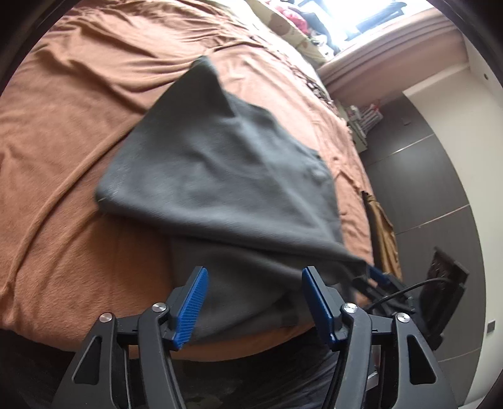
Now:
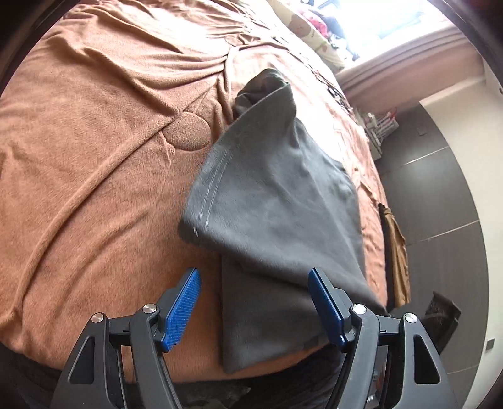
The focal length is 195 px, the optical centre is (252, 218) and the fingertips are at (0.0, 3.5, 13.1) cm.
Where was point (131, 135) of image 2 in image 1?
[110, 132]
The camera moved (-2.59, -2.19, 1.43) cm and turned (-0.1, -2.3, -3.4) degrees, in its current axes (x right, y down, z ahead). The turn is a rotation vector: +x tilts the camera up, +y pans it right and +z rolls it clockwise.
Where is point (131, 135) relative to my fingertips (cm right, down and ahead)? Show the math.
Same point in image 1: (110, 132)
Lens distortion: too large to triangulate
Depth by eye ≈ 13.1 cm
Right of the camera ≈ -10.4 cm
Down from the camera ≈ -7.0 cm
From the fingertips = (right, down, depth) - fingertips = (-10.4, -7.0, 13.1) - (0.0, 3.5, 13.1) = (-10.4, -10.5, 0.0) cm
Is that point where the fingertips would close? no
